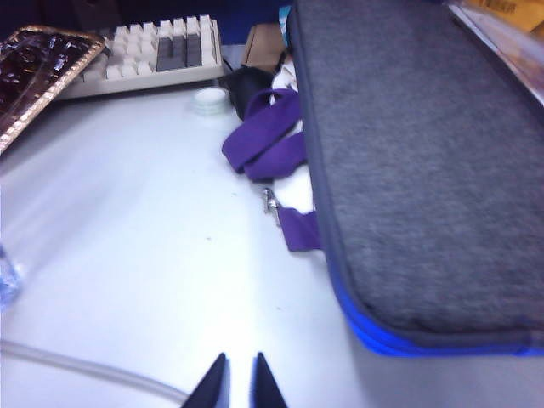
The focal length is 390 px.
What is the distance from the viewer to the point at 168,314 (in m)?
0.247

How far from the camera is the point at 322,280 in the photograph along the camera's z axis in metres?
0.257

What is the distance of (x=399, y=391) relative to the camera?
0.650ft

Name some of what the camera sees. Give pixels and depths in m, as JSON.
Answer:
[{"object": "bare white tabletop", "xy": [154, 213], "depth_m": 0.326}, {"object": "grey bag", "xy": [407, 154], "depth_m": 0.250}]

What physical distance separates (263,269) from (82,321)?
4.75 inches

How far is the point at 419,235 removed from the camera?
19.5 centimetres

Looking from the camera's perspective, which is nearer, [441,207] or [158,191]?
[441,207]

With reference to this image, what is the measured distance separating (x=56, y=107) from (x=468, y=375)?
54.4 centimetres

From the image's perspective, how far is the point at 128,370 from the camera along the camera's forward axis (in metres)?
0.220

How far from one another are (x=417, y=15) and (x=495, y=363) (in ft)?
1.099

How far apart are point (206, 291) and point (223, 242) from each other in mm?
46

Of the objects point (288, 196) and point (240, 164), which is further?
point (240, 164)

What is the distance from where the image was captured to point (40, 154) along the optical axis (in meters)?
0.421

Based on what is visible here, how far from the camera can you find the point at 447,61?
1.068ft

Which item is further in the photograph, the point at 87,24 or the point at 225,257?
the point at 87,24

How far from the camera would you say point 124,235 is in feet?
1.011

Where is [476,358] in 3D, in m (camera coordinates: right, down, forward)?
(0.107, 0.083, 0.207)

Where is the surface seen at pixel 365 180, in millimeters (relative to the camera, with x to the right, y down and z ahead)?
(54, -14, 236)
